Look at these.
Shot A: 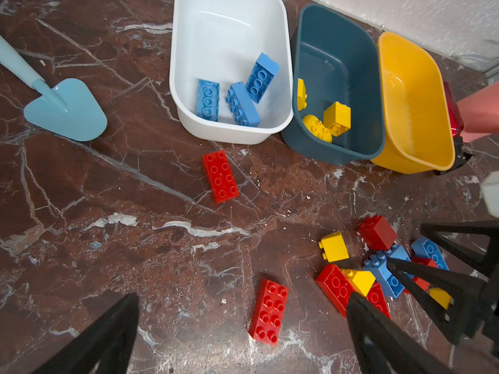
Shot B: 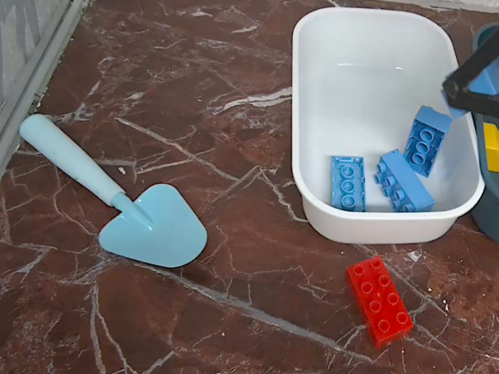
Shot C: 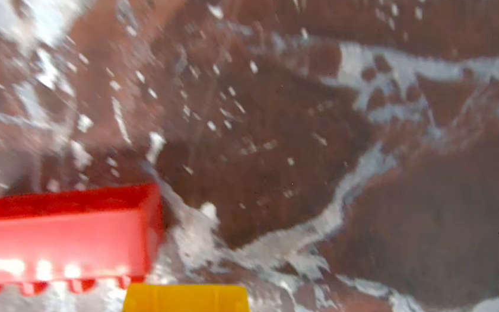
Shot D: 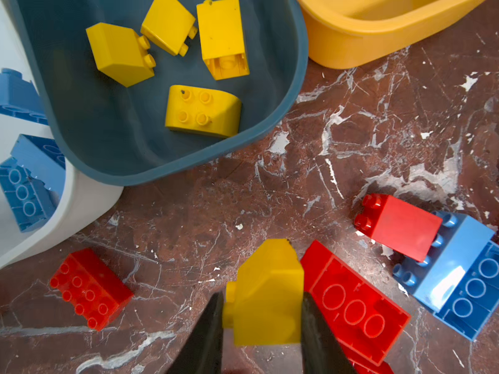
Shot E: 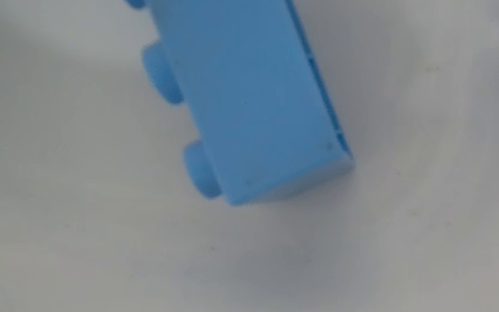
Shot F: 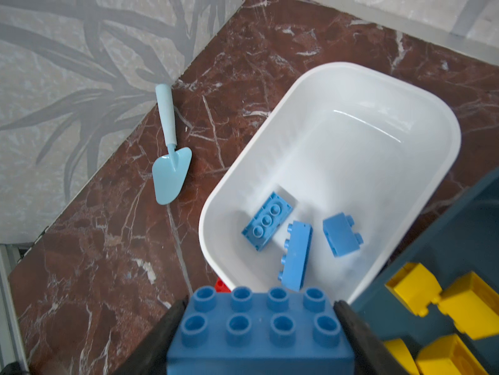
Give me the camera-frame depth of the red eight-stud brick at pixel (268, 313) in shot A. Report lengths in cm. 26.0 cm
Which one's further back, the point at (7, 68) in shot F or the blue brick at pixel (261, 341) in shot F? the point at (7, 68) in shot F
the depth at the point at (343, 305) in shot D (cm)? 13.4 cm
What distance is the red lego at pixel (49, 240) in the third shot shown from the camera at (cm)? 11.2 cm
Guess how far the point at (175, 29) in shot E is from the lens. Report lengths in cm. 6.9 cm
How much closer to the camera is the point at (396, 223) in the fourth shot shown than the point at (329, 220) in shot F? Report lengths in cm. 4.4 cm
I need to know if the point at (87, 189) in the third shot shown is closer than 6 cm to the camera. no
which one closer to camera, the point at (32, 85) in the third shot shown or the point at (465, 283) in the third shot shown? the point at (32, 85) in the third shot shown
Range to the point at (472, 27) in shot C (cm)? 14.3 cm
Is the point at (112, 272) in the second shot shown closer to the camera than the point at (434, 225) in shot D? no
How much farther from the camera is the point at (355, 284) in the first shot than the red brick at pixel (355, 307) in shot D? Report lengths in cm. 16.3 cm
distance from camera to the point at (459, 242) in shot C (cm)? 15.4 cm
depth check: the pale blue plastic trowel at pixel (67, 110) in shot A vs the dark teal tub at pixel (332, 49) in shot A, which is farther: the dark teal tub
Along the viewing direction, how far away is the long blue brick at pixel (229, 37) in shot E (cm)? 6.6 cm
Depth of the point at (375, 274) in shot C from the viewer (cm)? 15.4 cm
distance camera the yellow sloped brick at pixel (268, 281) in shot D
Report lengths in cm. 8.3 cm
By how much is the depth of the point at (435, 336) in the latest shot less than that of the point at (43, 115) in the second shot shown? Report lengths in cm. 31.4 cm
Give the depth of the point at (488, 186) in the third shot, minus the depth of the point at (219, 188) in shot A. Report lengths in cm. -12.4 cm
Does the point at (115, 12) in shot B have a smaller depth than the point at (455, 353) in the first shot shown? no
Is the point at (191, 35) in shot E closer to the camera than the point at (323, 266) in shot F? yes
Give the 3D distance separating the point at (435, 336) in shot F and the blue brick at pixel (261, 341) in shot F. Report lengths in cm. 22.0 cm
